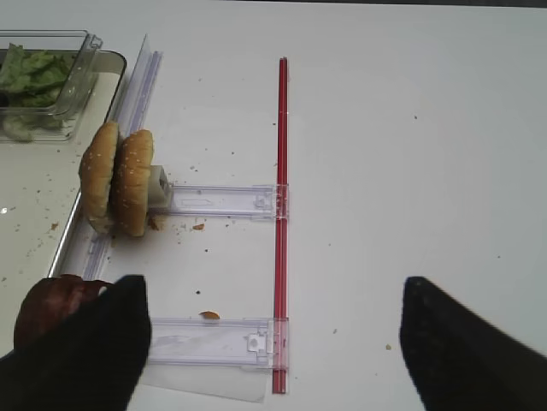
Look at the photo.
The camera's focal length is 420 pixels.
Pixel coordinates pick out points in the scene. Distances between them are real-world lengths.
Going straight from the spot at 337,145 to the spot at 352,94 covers nine centimetres.
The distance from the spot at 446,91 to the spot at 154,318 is forty-two centimetres.
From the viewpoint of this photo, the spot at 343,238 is thirty-nine centimetres away.
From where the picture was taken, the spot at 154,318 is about thirty-four centimetres away.
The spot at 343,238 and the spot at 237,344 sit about thirteen centimetres from each other.
